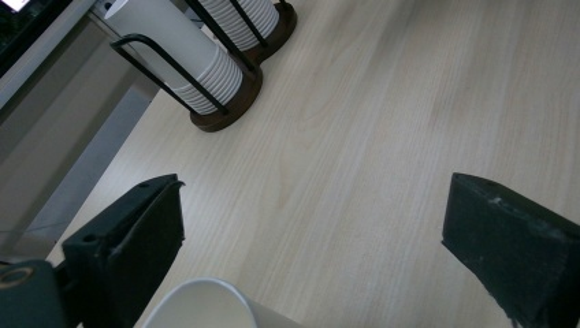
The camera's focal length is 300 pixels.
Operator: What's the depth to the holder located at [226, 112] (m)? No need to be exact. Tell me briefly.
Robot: In this image, the depth of the holder located at [226, 112] is roughly 0.33 m.
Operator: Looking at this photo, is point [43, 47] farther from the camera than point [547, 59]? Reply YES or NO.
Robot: YES
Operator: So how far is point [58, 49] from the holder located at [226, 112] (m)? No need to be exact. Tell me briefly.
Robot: distance from point [58, 49] to the holder located at [226, 112] is roughly 1.32 m
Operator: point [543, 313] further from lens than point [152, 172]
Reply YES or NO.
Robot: NO
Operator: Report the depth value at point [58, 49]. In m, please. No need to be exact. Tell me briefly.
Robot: Point [58, 49] lies at roughly 1.21 m from the camera.
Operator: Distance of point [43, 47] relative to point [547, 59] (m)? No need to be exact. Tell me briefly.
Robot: A string stretched from point [547, 59] to point [43, 47] would measure 1.50 m.
